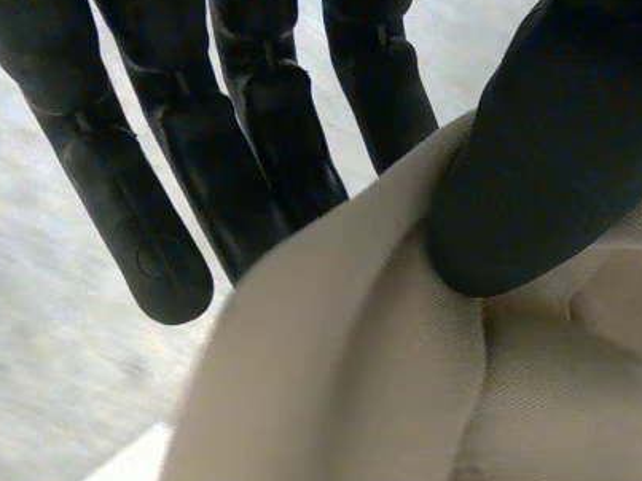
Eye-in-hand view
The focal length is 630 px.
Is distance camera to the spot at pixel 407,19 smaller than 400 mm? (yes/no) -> no
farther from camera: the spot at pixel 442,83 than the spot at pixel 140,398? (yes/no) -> yes
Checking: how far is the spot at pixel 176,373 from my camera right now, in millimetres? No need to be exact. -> ~726 mm
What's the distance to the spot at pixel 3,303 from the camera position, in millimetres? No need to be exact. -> ~636 mm
